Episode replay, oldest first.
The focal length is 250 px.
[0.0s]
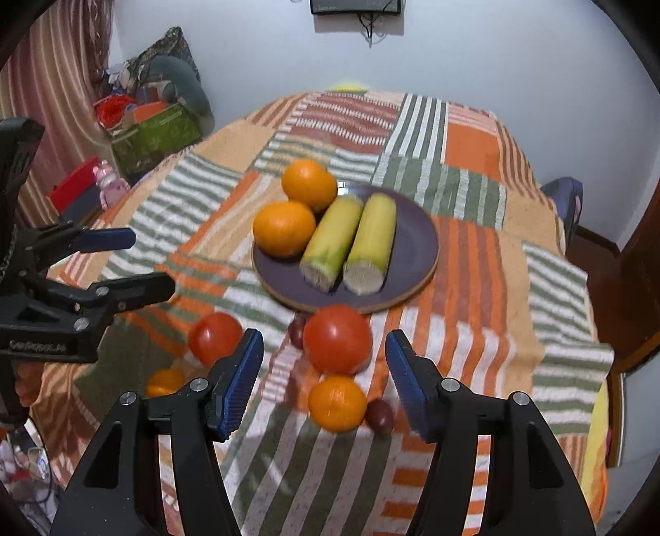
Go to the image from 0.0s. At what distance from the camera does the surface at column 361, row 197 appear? Approximately 297 millimetres.
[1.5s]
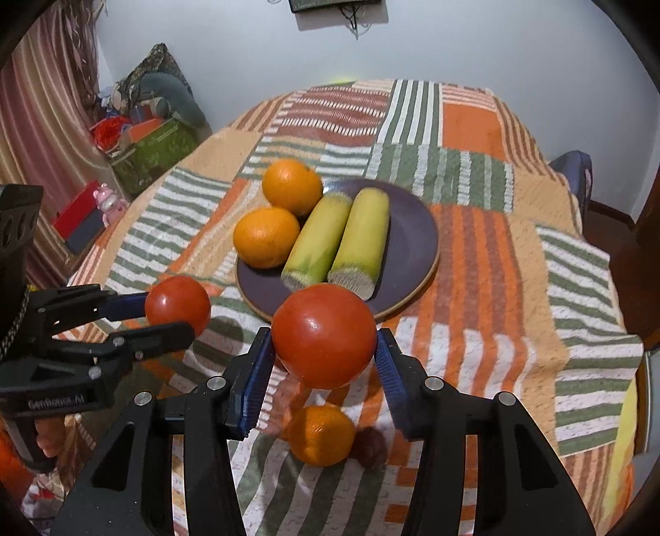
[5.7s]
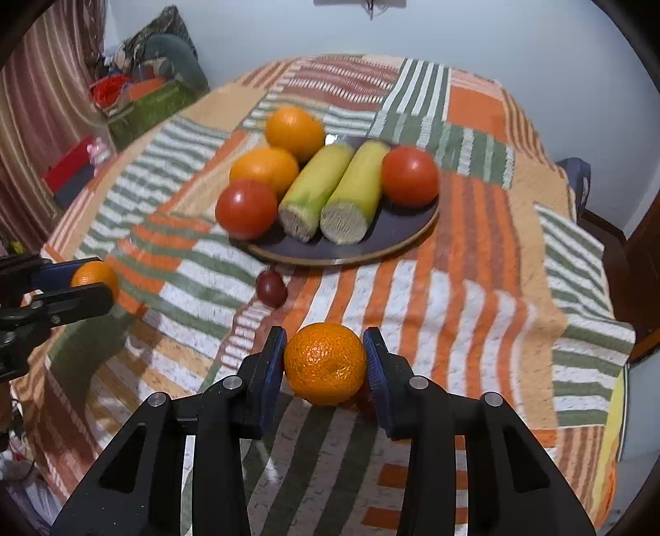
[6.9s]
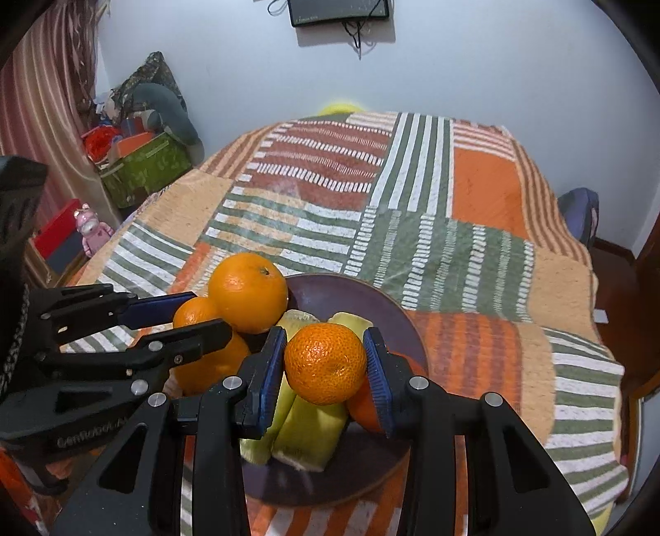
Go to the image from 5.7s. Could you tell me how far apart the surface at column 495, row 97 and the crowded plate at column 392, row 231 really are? Approximately 461 millimetres.
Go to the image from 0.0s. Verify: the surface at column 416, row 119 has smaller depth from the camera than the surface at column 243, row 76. Yes
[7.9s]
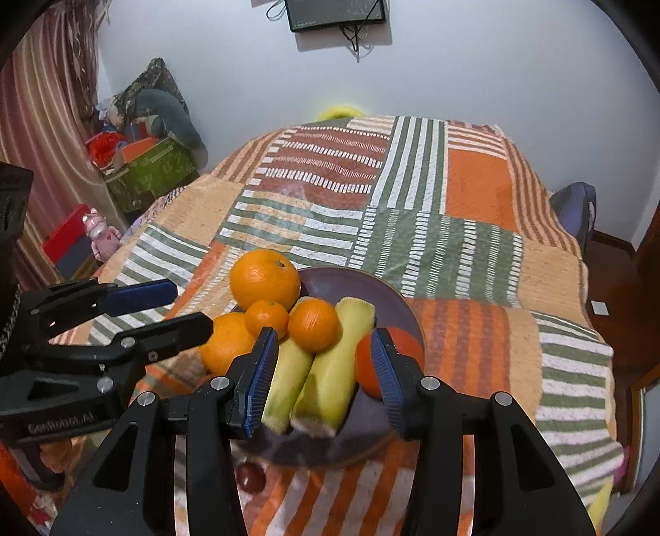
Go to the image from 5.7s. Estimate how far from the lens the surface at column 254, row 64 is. Depth: 986 millimetres.
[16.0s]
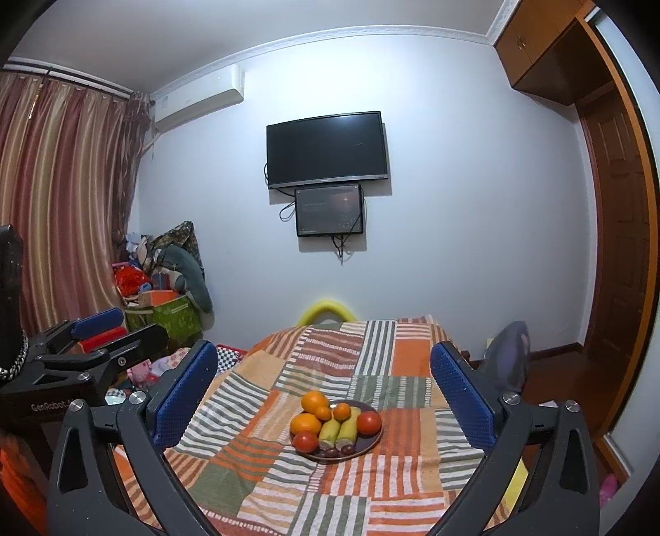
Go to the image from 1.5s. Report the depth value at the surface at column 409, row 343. Maybe 153 millimetres.
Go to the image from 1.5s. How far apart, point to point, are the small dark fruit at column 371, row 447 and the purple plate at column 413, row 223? 185 millimetres
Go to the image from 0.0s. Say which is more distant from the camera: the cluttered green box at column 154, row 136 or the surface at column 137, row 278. The cluttered green box at column 154, row 136, it's more distant.
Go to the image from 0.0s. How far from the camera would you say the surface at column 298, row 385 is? I'd estimate 169 millimetres.
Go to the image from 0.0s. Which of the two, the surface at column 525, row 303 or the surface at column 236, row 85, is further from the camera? My answer is the surface at column 236, row 85.
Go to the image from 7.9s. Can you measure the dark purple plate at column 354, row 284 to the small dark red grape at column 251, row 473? It comes to 189 millimetres.
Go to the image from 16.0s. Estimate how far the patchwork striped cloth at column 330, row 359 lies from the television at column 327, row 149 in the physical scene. 1166 millimetres or so.
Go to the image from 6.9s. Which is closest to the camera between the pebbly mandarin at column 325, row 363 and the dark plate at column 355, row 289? The pebbly mandarin.
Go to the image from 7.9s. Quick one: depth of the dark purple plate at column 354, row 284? About 242 millimetres from the camera.
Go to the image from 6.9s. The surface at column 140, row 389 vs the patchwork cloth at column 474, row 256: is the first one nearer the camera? Yes
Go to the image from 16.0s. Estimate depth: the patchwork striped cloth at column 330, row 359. Its depth is about 727 millimetres.
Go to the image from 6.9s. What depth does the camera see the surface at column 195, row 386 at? About 147 millimetres from the camera.
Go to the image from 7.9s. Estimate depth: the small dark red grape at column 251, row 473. It's roughly 136 millimetres from the lens.
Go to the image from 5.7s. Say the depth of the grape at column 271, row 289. Estimated at 158 millimetres.
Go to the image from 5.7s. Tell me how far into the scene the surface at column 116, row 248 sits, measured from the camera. Estimated at 213 millimetres.
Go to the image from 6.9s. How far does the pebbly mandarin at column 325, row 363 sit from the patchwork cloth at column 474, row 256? Close to 224 millimetres.
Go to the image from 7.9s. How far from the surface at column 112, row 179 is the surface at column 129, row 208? Close to 222 millimetres.
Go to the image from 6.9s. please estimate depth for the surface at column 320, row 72 Roughly 853 millimetres.
